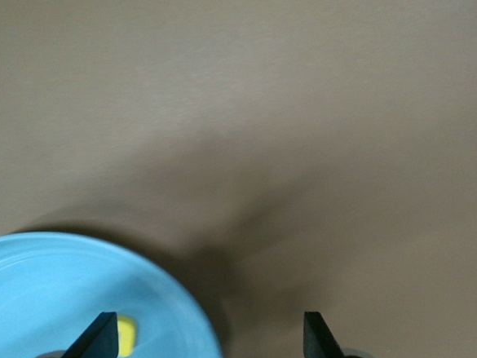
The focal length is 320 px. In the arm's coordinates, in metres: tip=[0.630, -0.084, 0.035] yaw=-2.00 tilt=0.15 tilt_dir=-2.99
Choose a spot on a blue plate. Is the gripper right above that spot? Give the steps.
Blue plate: pixel (39, 285)
Where the gripper would land: (210, 282)
Gap right in the image ~ -0.103 m
Gap up in the image ~ 0.007 m
Image right, in the arm's axes = (cos(yaw), sin(yaw)) = (cos(-2.00), sin(-2.00)) = (-0.416, -0.909)
Image up, in the arm's axes = (-sin(yaw), cos(yaw)) = (0.909, -0.416)
Move = gap right * image right + gap up * image up = -0.103 * (-0.416, -0.909) + 0.007 * (0.909, -0.416) = (0.049, 0.091) m
New position = tip + move = (0.630, -0.084) + (0.049, 0.091) = (0.679, 0.007) m
Distance to move = sqrt(0.049**2 + 0.091**2) = 0.103 m
Lined up (within 0.02 m)? 0.103 >= 0.02, so no
